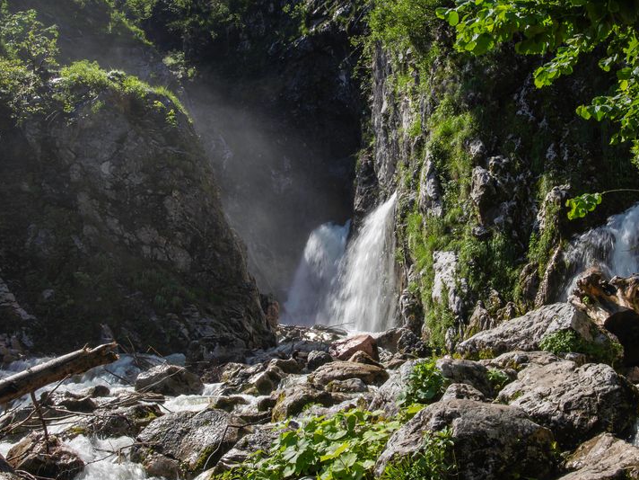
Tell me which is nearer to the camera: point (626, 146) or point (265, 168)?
point (626, 146)

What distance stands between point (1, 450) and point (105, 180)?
1585 cm

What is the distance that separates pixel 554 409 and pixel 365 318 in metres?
18.3

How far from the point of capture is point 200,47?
40.6 m

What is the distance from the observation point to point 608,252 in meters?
12.7

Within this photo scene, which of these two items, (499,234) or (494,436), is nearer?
(494,436)

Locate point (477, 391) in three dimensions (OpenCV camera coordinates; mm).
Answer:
(1806, 1724, 6765)

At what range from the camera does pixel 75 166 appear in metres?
23.6

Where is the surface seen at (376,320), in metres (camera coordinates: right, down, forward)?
(2.22, 3.12, 23.30)

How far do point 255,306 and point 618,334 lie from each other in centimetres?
1553

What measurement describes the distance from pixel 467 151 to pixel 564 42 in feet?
45.2

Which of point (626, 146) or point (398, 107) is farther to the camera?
point (398, 107)

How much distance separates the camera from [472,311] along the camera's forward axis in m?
15.2

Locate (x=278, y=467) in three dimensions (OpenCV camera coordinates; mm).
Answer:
(-383, 2147, 5664)

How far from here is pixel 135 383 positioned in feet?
49.1

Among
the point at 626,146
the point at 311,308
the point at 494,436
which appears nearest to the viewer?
the point at 494,436

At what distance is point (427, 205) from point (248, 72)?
78.9ft

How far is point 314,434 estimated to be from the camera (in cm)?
571

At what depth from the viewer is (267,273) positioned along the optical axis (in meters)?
34.2

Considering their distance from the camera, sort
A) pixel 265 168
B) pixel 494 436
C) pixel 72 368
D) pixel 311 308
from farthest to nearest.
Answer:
pixel 265 168, pixel 311 308, pixel 72 368, pixel 494 436

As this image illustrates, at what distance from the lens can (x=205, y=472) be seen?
23.9 ft

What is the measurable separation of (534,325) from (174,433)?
6306mm

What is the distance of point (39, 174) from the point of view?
23497 mm
